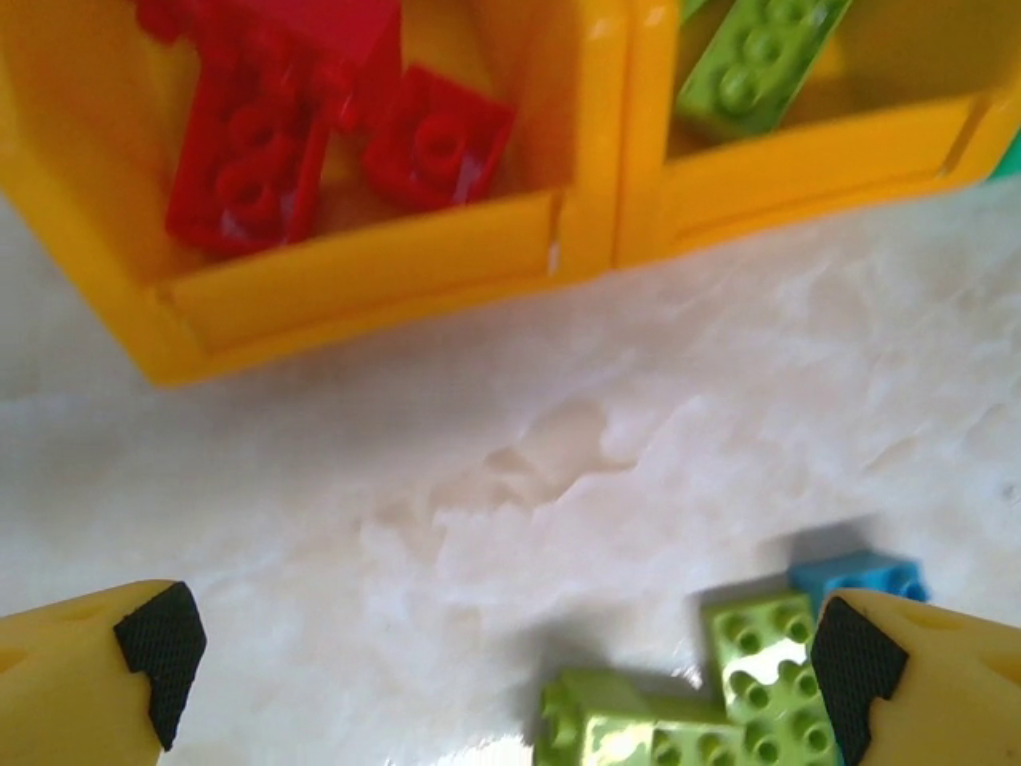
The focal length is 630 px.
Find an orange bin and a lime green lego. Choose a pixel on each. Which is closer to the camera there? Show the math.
Orange bin: at (905, 110), depth ≈ 16.7 cm
Lime green lego: at (742, 86), depth ≈ 19.6 cm
Depths: 16.7 < 19.6
Closer: orange bin
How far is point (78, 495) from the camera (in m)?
0.175
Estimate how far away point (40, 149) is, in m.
0.115
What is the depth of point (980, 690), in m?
0.063
